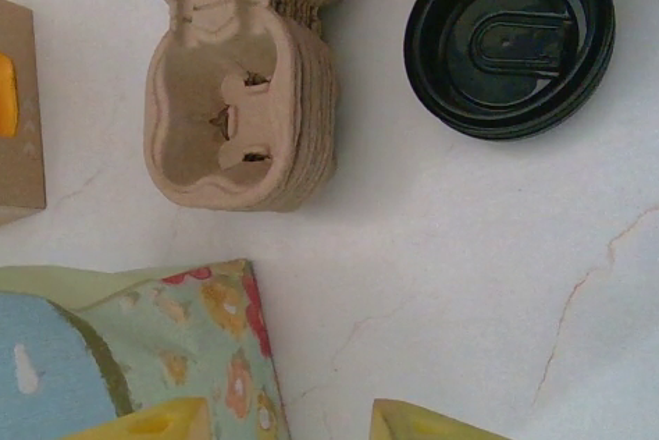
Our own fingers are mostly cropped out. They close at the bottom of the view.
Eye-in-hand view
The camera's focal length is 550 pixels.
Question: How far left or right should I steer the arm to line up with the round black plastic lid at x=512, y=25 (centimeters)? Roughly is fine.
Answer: 11 centimeters to the right

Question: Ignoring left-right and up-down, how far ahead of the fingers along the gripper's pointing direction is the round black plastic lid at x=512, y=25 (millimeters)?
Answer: 206 millimeters

